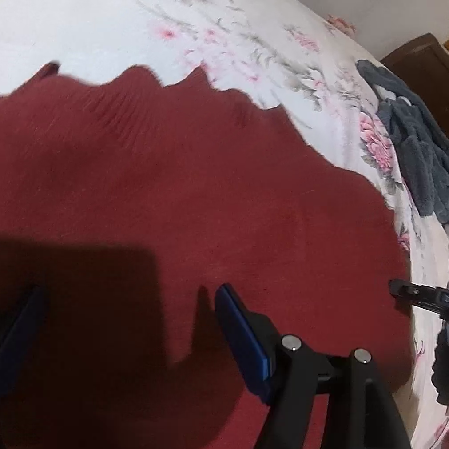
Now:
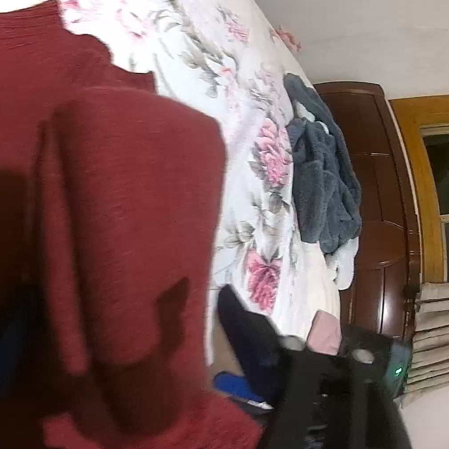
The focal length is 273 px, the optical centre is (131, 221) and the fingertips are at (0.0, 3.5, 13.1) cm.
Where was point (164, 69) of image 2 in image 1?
[282, 99]
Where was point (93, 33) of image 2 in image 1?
[231, 86]
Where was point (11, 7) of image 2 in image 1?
[174, 80]
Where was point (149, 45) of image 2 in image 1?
[264, 84]
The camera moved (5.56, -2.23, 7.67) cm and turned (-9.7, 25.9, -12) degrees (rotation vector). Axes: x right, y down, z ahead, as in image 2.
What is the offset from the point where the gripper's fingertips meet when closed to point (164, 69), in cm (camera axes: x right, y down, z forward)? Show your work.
Match in image 1: (282, 99)
Lens distortion: too large to triangulate
Depth ≈ 25.4 cm
Right of the camera ≈ 3.6 cm
Down from the camera ≈ -15.9 cm
From the fingertips = (right, down, depth) − fingertips = (3.6, -15.9, 25.4) − (0.0, 3.5, 13.1) = (3.6, -19.4, 12.3) cm
Would closing now pinch that exact spot? no
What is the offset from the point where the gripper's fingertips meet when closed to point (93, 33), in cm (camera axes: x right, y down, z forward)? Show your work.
Match in image 1: (231, 86)
Lens distortion: too large to triangulate
Depth ≈ 19.2 cm
Right of the camera ≈ -3.2 cm
Down from the camera ≈ -16.1 cm
From the fingertips = (right, down, depth) − fingertips = (-3.2, -16.1, 19.2) − (0.0, 3.5, 13.1) = (-3.2, -19.6, 6.1) cm
Would closing now pinch that exact spot? no
